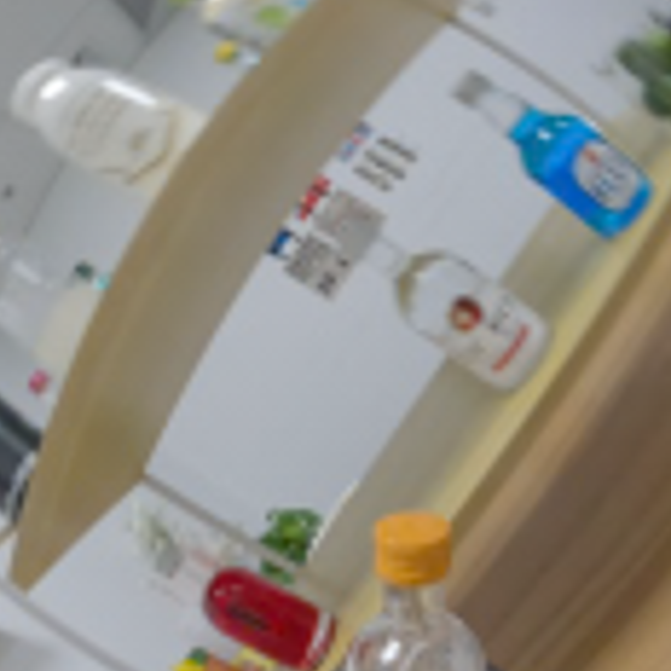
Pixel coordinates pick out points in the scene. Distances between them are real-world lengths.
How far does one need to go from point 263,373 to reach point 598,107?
1.933 meters

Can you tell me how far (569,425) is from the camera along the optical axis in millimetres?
458

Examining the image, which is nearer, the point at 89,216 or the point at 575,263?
the point at 575,263

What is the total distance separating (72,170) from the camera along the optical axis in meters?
2.088

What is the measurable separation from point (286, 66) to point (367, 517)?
0.262m

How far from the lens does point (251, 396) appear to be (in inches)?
82.37

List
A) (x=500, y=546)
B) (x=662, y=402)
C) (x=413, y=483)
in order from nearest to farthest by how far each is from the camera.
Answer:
(x=413, y=483) → (x=662, y=402) → (x=500, y=546)

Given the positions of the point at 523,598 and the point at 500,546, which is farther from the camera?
the point at 500,546

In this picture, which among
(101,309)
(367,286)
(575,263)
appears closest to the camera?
(101,309)

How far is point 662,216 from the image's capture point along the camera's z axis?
0.584 ft

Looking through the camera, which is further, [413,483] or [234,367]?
[234,367]

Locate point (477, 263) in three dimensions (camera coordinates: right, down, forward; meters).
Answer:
(0.568, -0.310, 2.008)

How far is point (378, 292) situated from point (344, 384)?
40.3 centimetres

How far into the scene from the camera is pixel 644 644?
206mm

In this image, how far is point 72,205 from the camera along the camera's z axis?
2097mm

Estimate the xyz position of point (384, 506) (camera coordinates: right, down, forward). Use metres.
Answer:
(0.028, 0.100, 0.286)

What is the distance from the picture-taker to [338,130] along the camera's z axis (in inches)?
13.06

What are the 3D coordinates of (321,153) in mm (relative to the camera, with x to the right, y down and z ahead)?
(-13, -126, 332)

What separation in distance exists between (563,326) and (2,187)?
2.278 m

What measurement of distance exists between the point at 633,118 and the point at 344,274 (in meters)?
1.752

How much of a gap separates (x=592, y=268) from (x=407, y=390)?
6.141 feet

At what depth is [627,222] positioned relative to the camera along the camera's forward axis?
0.196 metres

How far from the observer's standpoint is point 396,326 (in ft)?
6.699
